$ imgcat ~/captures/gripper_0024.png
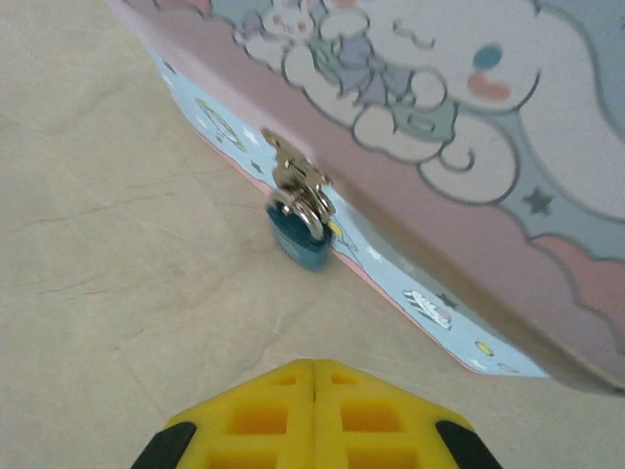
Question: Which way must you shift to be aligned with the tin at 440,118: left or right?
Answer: Right

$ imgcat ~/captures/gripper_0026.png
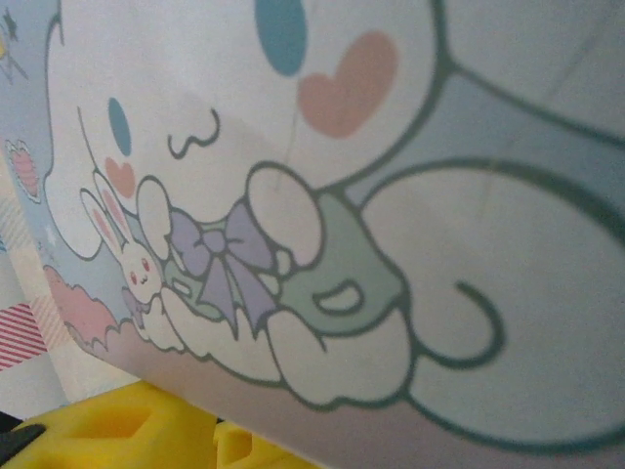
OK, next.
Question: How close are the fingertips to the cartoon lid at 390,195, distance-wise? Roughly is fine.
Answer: Around 3 inches

